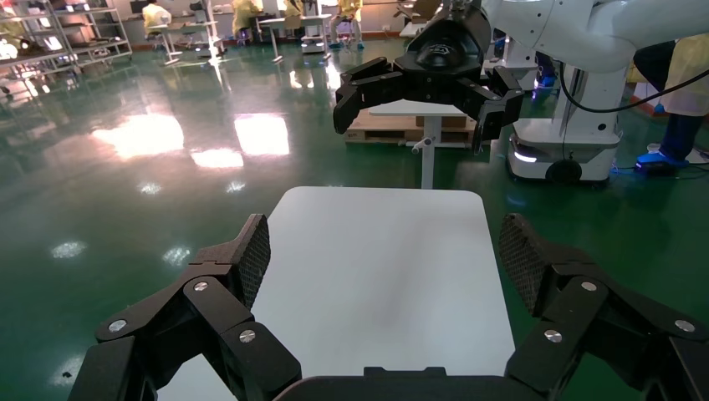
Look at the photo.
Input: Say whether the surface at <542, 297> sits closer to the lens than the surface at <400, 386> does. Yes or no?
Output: no
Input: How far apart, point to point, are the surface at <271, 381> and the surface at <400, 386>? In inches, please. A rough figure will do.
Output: 1 in
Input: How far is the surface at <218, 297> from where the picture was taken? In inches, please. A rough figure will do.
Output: 4 in
